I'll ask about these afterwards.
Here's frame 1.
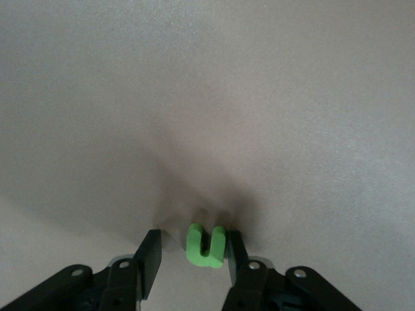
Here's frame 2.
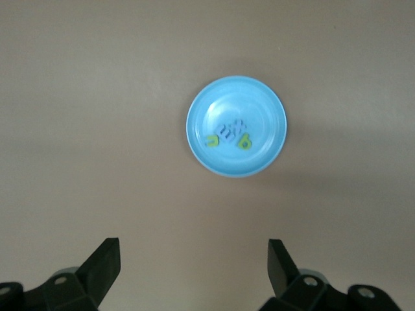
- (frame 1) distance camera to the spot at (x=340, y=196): 5.6 inches
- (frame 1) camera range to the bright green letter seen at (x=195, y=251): 5.6 inches
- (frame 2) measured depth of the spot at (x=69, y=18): 19.8 inches
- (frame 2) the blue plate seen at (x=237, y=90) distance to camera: 19.7 inches
